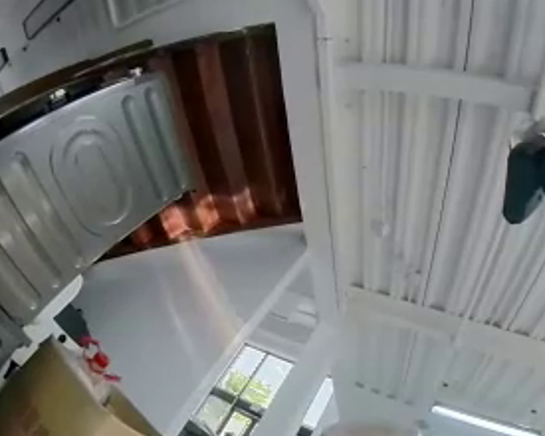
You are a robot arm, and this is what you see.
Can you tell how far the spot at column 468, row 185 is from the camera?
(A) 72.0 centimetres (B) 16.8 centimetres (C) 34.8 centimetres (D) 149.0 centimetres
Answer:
(D)
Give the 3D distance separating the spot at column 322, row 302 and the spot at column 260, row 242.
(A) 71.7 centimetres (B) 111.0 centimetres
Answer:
(A)
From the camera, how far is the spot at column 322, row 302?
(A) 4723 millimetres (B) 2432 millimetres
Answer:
(B)
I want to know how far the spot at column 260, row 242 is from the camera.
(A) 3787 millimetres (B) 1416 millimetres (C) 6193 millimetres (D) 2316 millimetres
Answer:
(D)
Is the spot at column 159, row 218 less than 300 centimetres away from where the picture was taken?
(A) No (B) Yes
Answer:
(B)
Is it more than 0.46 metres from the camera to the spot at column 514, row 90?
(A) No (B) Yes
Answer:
(B)
